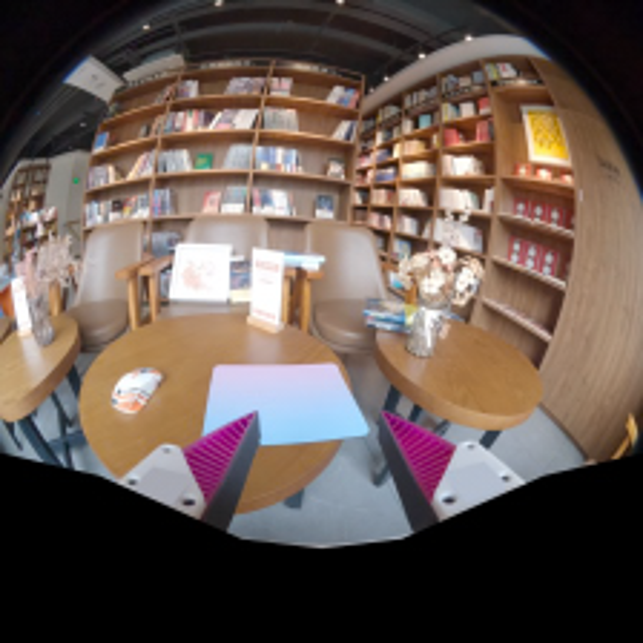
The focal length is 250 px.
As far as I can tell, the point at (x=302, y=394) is 44 centimetres from the camera.
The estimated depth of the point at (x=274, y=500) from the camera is 26 centimetres.
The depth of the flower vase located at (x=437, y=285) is 49 centimetres.
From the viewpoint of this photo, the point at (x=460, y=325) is 90 centimetres away.
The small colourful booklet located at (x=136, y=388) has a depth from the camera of 33 centimetres.
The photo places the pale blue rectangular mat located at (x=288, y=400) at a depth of 42 centimetres.
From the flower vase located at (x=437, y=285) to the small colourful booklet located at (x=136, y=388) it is 62 centimetres.
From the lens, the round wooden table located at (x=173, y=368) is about 45 centimetres away.
